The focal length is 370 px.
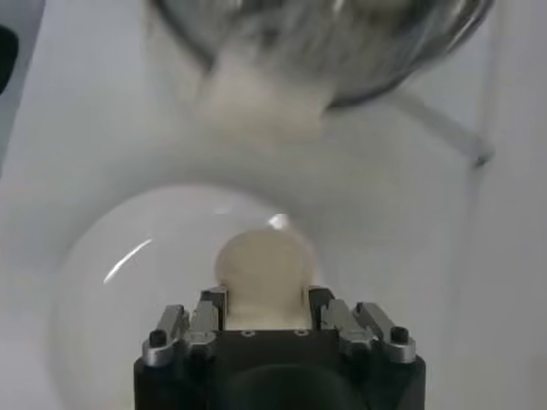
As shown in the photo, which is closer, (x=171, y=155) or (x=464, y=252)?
(x=171, y=155)

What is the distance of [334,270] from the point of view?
45.2cm

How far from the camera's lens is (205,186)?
1.337 ft

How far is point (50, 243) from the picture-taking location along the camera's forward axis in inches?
14.47

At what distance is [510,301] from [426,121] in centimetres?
27.1

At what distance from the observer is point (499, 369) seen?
0.502m

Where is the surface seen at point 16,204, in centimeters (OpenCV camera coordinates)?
(-26.7, -0.1, 36.1)

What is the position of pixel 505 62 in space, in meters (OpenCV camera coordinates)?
(0.323, -0.198, 0.536)

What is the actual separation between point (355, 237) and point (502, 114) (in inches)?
11.12

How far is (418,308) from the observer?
486 millimetres

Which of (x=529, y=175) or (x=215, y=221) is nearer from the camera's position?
(x=215, y=221)

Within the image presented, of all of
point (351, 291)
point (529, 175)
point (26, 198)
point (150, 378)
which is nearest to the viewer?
point (150, 378)

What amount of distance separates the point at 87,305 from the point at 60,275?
42 millimetres

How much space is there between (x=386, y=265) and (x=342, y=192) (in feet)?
0.361

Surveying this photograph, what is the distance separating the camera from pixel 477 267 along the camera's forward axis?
1.686 ft

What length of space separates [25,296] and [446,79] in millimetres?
576

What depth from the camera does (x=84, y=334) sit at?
369 mm

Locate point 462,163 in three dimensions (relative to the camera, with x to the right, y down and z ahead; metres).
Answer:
(0.255, -0.056, 0.513)

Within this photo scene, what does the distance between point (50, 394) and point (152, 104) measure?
327mm

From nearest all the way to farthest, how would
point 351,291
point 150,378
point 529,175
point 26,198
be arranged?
point 150,378 < point 26,198 < point 351,291 < point 529,175

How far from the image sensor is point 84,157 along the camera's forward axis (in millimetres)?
381

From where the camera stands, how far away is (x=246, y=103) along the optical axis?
0.291 metres

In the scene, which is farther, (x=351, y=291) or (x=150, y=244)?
(x=351, y=291)
